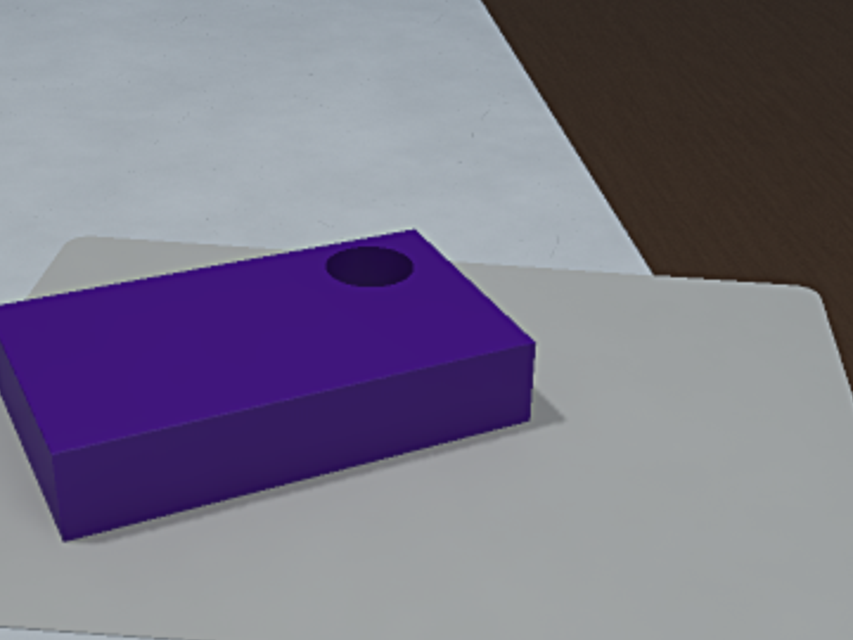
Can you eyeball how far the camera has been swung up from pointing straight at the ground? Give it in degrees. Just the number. 60
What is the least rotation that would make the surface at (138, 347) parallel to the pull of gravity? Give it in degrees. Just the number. 90
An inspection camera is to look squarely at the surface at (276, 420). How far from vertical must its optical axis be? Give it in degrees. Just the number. 90
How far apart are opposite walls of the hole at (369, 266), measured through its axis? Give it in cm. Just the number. 4.1
